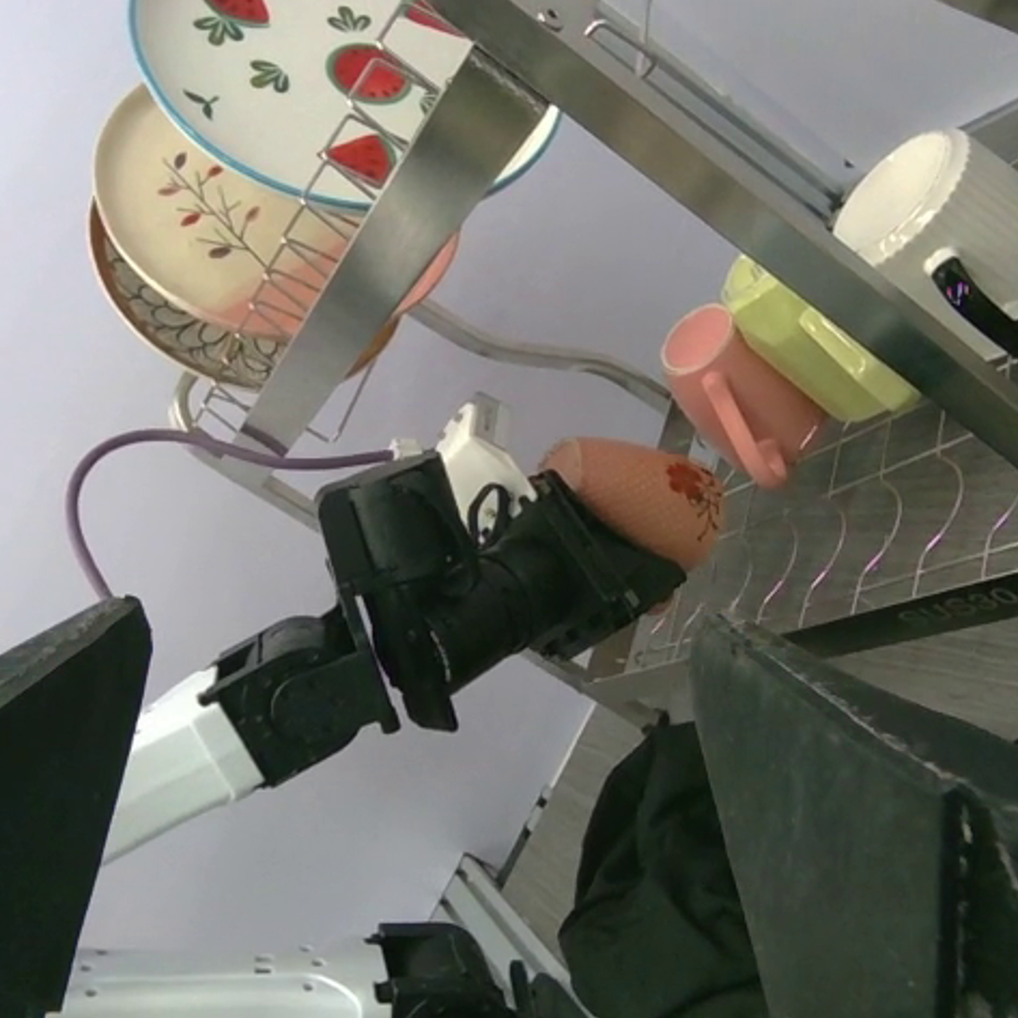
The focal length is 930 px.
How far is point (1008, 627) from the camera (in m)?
0.46
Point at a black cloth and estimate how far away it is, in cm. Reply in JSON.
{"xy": [655, 926], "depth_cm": 40.4}
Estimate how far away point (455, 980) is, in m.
0.49
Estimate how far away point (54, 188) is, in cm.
74.7
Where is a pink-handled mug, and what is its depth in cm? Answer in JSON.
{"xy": [756, 418], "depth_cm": 59.8}
